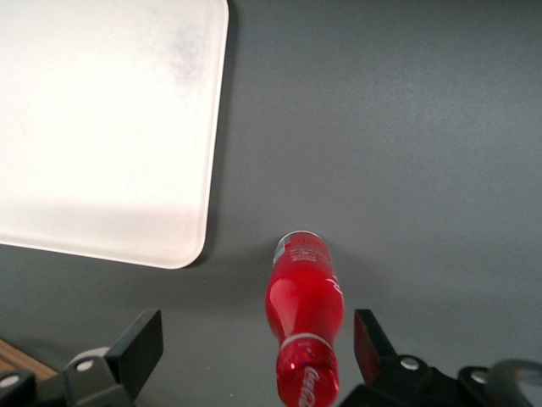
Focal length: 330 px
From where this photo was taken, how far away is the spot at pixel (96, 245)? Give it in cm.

32.7cm

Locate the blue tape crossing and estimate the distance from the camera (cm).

I don't see a blue tape crossing.

